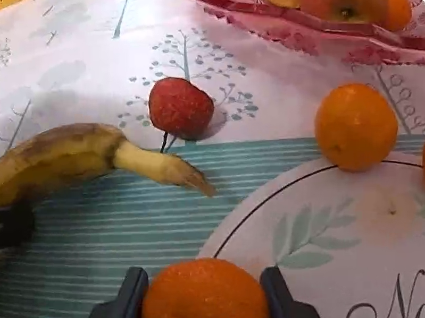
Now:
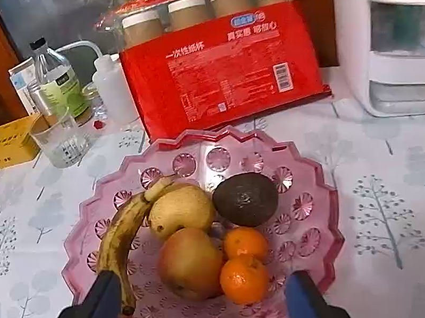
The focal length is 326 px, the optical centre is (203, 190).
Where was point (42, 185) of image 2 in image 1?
[49, 5]
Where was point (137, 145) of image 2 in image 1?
out of view
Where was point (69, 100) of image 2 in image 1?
out of view
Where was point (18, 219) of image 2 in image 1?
[13, 38]
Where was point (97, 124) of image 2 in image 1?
out of view
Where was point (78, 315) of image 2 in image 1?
on the gripper
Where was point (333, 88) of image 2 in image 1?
out of view
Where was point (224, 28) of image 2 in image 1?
out of view
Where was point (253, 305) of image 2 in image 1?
out of view
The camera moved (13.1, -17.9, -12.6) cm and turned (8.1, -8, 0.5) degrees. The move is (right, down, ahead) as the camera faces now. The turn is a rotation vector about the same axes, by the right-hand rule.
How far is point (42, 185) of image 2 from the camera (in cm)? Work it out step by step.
In image 1: (49, 5)
Lens distortion: too large to triangulate
Estimated depth ≈ 52.2 cm
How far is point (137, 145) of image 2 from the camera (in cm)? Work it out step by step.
In image 1: out of view, so can't triangulate
Estimated depth ≈ 52.3 cm
